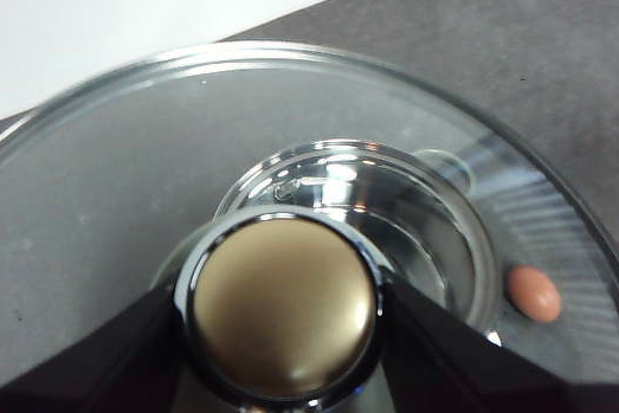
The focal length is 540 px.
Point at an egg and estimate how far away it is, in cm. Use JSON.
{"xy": [533, 294], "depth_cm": 52.0}
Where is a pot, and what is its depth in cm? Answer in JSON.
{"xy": [414, 213], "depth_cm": 51.0}
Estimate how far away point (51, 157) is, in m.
0.678
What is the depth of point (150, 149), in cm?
68.2
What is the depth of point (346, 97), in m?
0.722
